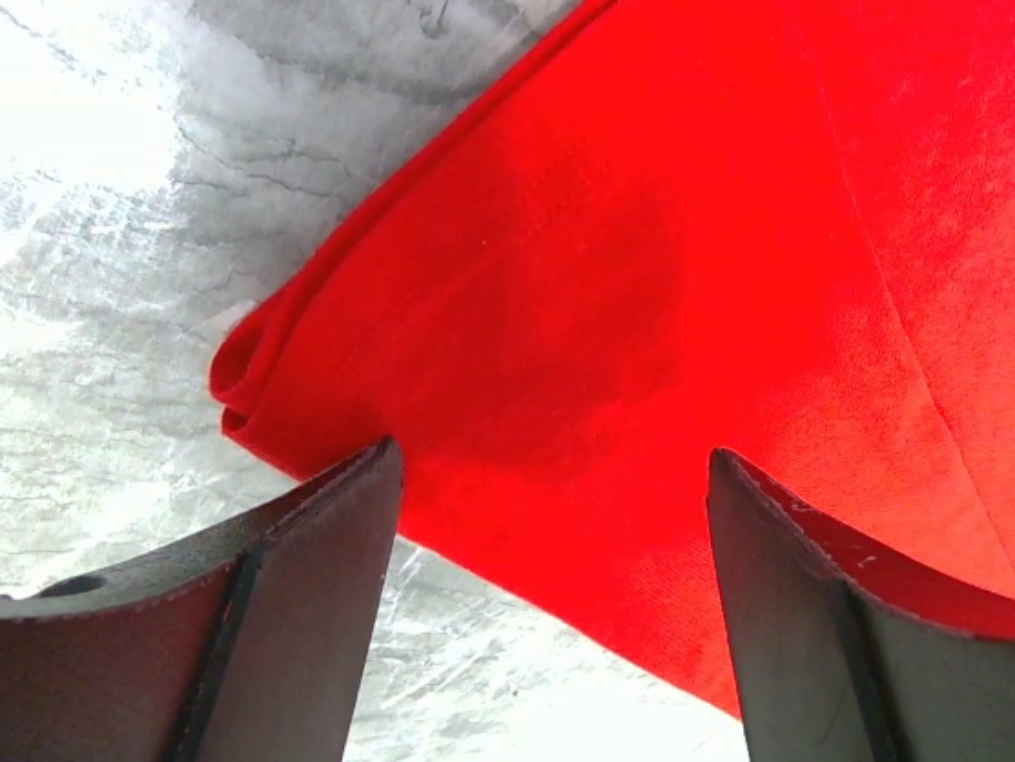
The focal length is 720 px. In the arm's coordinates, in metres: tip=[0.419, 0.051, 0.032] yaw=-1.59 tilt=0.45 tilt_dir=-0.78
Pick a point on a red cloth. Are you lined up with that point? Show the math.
Red cloth: pixel (811, 206)
Where the gripper would land: (535, 422)
Gap right in the image: about 0.062 m
Gap up in the image: about 0.045 m
Image right, in the arm's axes = (cos(yaw), sin(yaw)) = (cos(-1.59), sin(-1.59)) = (-0.019, -1.000)
Image up, in the arm's axes = (-sin(yaw), cos(yaw)) = (1.000, -0.019)
Move = gap right * image right + gap up * image up = 0.062 * (-0.019, -1.000) + 0.045 * (1.000, -0.019) = (0.044, -0.063) m
New position = tip + move = (0.419, 0.051) + (0.044, -0.063) = (0.463, -0.012) m
Length of the move = sqrt(0.044^2 + (-0.063)^2) = 0.077 m
Lined up (within 0.02 m)? 0.077 >= 0.02, so no
